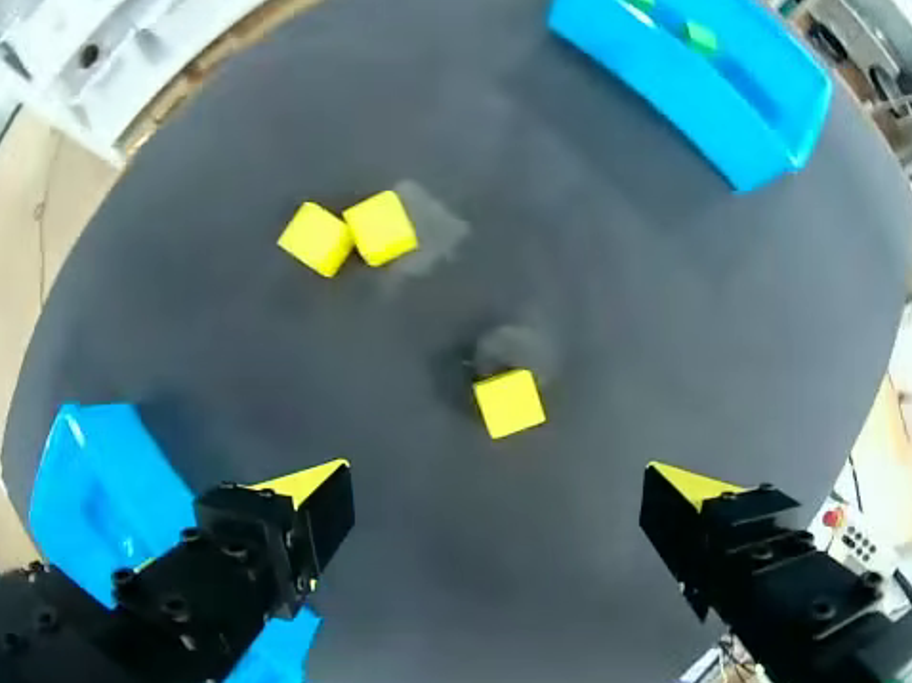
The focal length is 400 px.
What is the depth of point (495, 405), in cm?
20.9
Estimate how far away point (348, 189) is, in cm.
24.2
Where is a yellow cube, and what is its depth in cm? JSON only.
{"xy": [508, 399], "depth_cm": 21.0}
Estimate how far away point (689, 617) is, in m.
0.242
